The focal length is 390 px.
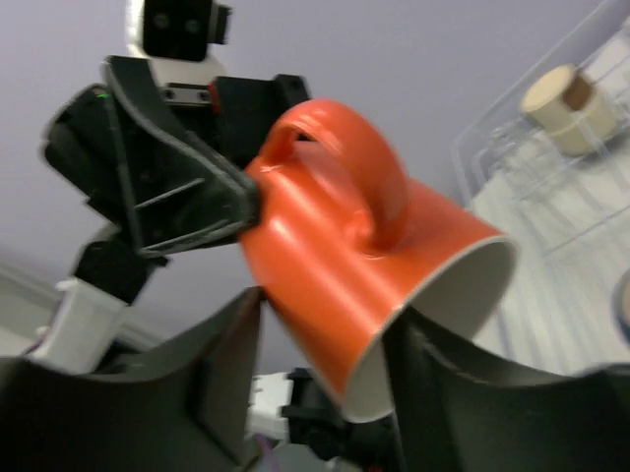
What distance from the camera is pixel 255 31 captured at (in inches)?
21.58

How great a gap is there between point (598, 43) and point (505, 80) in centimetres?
14.2

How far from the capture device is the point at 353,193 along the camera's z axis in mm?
119

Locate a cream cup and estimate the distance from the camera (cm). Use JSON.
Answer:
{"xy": [561, 103], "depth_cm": 40.9}

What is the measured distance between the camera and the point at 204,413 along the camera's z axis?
0.076 metres

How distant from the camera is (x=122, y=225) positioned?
291 millimetres

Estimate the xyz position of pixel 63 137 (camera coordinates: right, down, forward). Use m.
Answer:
(-0.171, -0.069, 0.253)

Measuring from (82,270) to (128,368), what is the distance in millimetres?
310

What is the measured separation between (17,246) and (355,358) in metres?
0.788

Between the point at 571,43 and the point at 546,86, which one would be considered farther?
the point at 571,43

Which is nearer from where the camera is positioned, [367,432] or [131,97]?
[131,97]

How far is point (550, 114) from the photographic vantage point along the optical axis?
1.388ft

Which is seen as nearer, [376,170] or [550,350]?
[376,170]

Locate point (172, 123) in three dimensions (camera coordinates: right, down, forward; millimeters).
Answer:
(-67, -53, 171)

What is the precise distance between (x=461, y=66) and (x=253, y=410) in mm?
561

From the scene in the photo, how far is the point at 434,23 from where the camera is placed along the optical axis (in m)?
0.557

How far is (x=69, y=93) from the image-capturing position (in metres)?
0.574

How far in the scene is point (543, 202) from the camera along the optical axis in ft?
1.622
